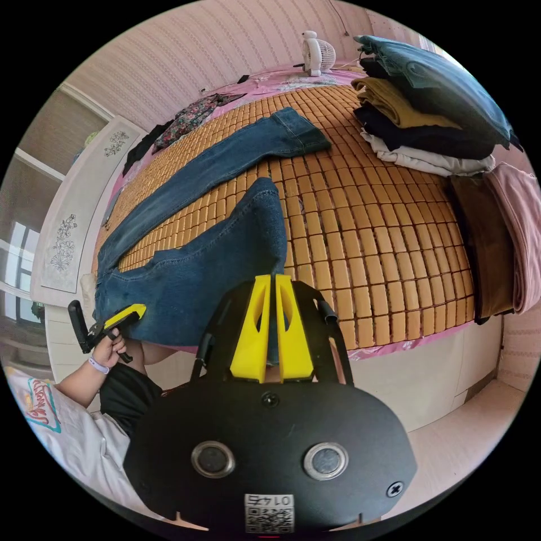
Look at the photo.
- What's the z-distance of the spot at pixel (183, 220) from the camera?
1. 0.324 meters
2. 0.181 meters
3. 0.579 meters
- 1
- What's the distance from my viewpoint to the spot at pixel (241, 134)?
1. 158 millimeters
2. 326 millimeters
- 2
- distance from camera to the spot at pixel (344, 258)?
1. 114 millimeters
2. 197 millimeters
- 2
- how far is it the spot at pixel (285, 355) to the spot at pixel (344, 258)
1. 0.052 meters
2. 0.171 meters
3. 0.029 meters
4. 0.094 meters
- 2
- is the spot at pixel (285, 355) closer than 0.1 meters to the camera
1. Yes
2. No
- 1
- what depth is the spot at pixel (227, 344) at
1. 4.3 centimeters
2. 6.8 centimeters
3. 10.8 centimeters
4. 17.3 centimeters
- 2
